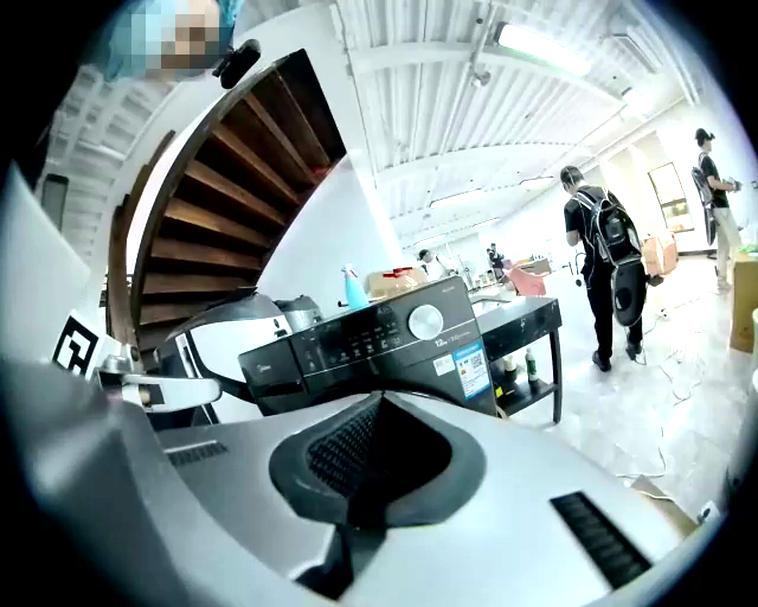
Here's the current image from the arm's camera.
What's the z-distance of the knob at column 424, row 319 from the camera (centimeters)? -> It's 31.9 cm away.
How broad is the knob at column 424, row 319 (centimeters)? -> I'd say 6.5 cm.
